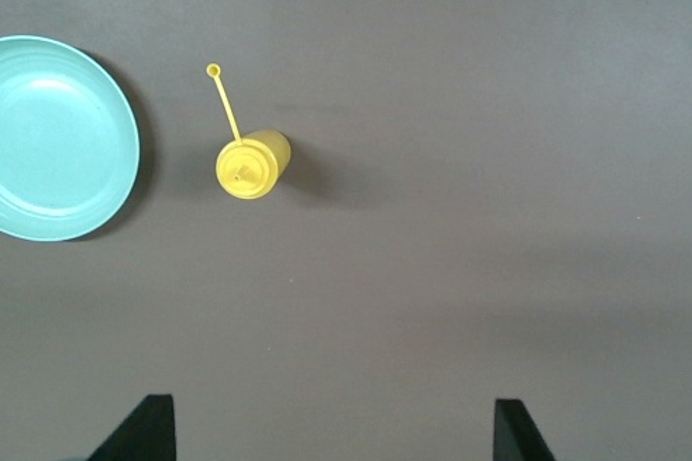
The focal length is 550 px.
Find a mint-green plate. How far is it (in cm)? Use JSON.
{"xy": [35, 143], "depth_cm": 54.7}
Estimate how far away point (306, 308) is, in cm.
59.4
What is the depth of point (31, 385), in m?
0.602
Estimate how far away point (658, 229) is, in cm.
58.9
